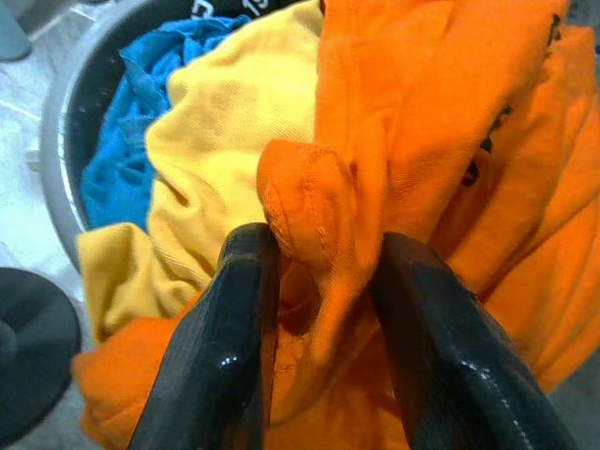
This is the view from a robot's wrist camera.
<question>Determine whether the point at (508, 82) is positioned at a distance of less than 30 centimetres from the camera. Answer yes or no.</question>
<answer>Yes.</answer>
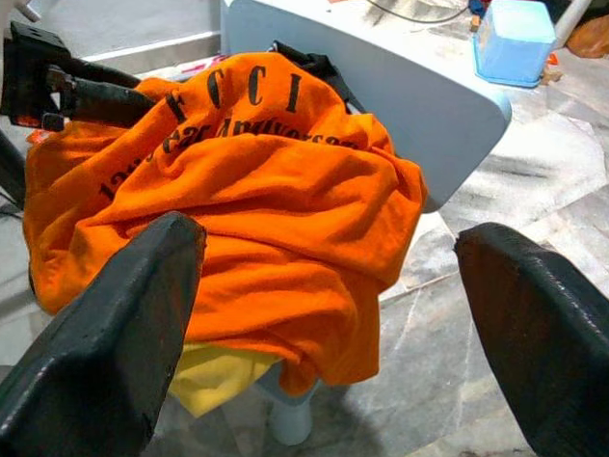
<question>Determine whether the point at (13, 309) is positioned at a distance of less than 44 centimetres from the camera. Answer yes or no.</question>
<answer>No.</answer>
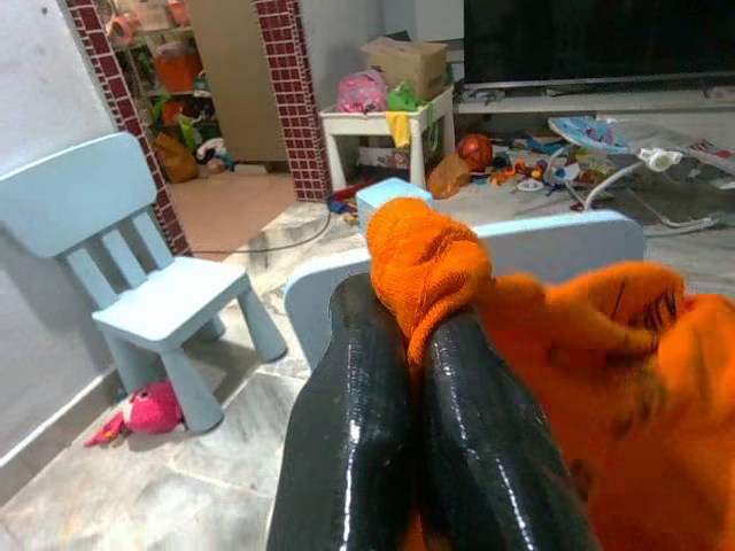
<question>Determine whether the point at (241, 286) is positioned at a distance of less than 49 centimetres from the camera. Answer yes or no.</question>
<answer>No.</answer>
